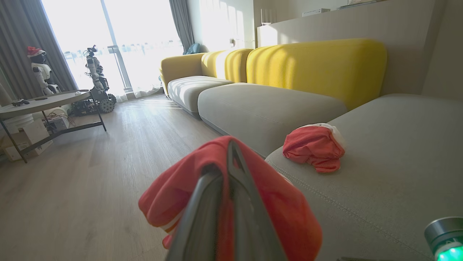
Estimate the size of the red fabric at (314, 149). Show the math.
Physical span ≈ 11.4 cm
Edge pixels: (308, 163), (324, 127)
Span in pixels = √((324 − 308)² + (163 − 127)²) = 39 px
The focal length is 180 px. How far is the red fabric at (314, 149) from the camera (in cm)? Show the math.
Depth = focal length × physical span / span in pixels = 180 × 11.4 / 39 = 52.6 cm
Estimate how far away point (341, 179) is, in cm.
45.2
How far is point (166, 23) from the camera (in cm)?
339.6
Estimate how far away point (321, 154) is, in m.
0.48
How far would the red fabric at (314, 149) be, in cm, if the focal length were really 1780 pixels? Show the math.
Depth = focal length × physical span / span in pixels = 1780 × 11.4 / 39 = 520.3 cm
